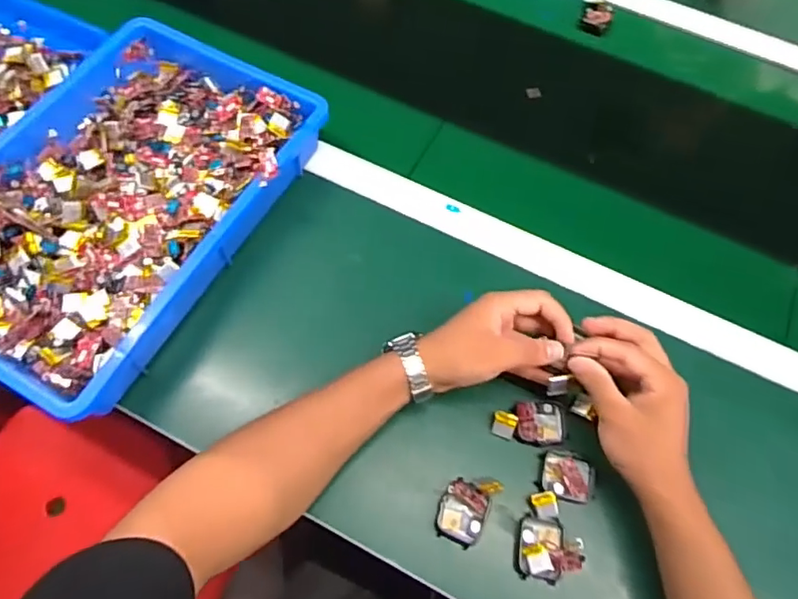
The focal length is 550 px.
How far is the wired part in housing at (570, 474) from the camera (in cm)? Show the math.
Edges: (540, 478), (593, 478)
Real span: about 4.5 cm
Span in the image = 593 - 540 = 53 px
Depth = focal length * real span / span in the image = 550 * 4.5 / 53 = 46.7 cm
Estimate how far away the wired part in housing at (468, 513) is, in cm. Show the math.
Edges: (497, 480), (465, 548)
Real span: about 6.1 cm
Span in the image = sqrt((497 - 465)^2 + (548 - 480)^2) = 75 px
Depth = focal length * real span / span in the image = 550 * 6.1 / 75 = 44.7 cm
